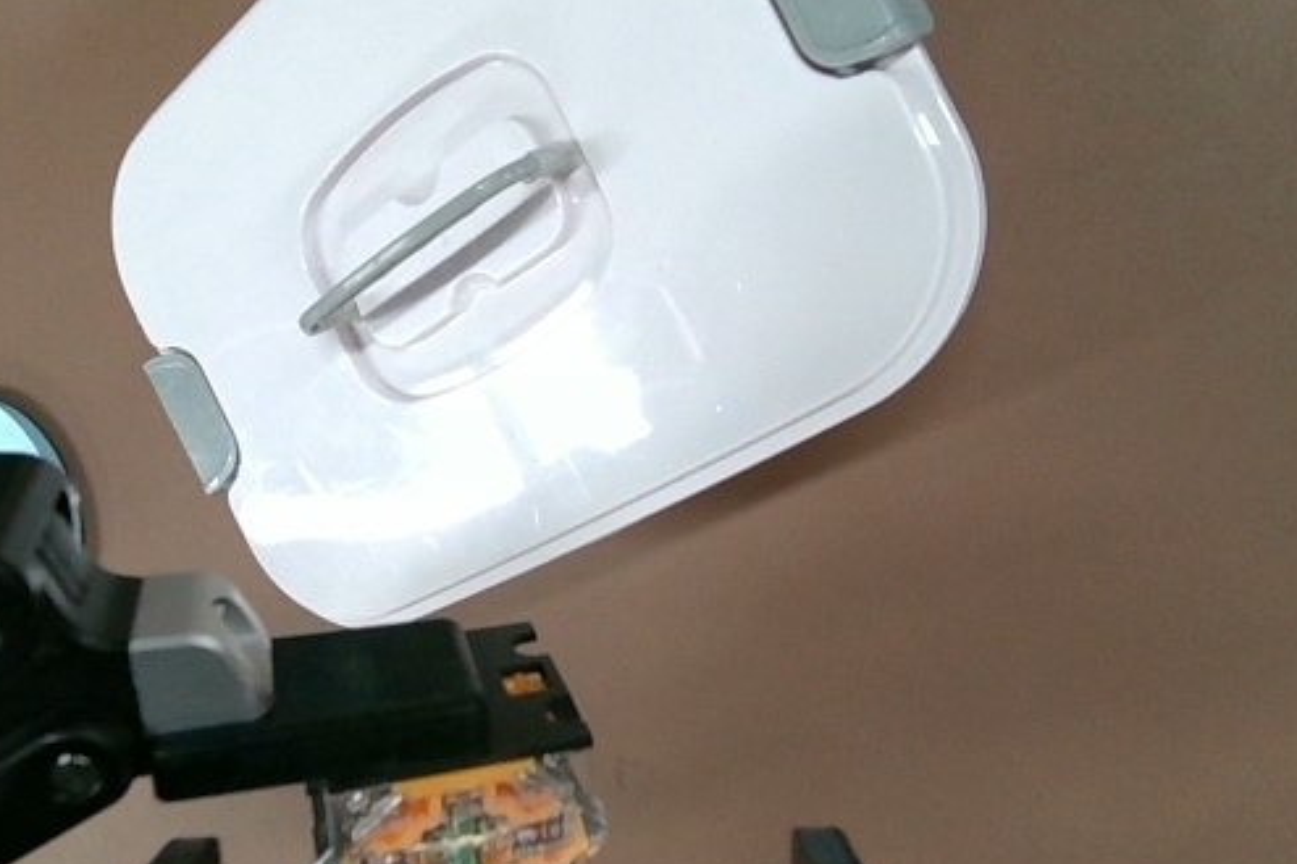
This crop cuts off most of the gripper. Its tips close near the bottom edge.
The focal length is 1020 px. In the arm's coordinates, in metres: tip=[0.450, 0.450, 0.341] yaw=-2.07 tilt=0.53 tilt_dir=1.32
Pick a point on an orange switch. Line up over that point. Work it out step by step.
Orange switch: pixel (460, 841)
Going straight down, the gripper lands at: (508, 854)
Error right in the image: about -0.002 m
Error up in the image: about 0.007 m
Image right, in the arm's axes = (cos(yaw), sin(yaw)) = (cos(-2.07), sin(-2.07)) = (-0.479, -0.878)
Image up, in the arm's axes = (-sin(yaw), cos(yaw)) = (0.878, -0.479)
Move = error right * image right + error up * image up = -0.002 * (-0.479, -0.878) + 0.007 * (0.878, -0.479) = (0.007, -0.002) m
Target = tip + move = (0.450, 0.450) + (0.007, -0.002) = (0.457, 0.448) m
Length of the move = sqrt(0.007^2 + (-0.002)^2) = 0.007 m
Lined up before the move (within 0.02 m)? 0.007 < 0.02, so yes
